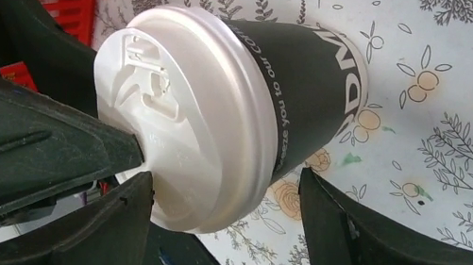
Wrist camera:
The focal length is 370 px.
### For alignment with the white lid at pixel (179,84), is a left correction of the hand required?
yes

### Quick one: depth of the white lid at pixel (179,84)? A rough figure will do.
12 centimeters

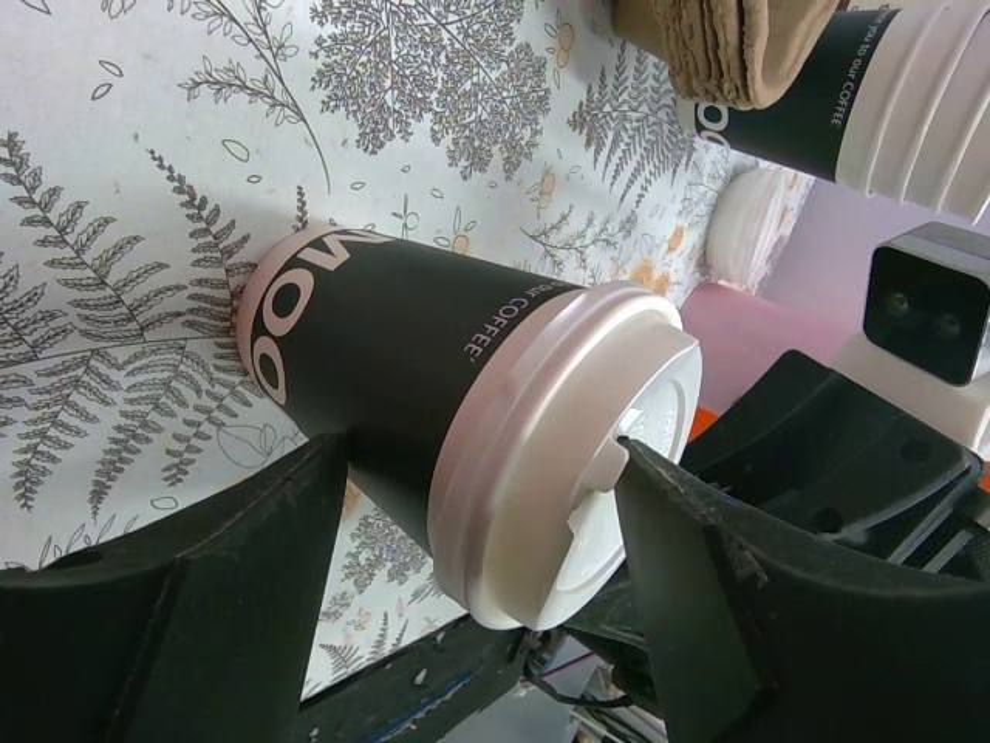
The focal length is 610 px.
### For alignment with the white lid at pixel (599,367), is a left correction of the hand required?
no

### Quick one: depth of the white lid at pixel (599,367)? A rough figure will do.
12 centimeters

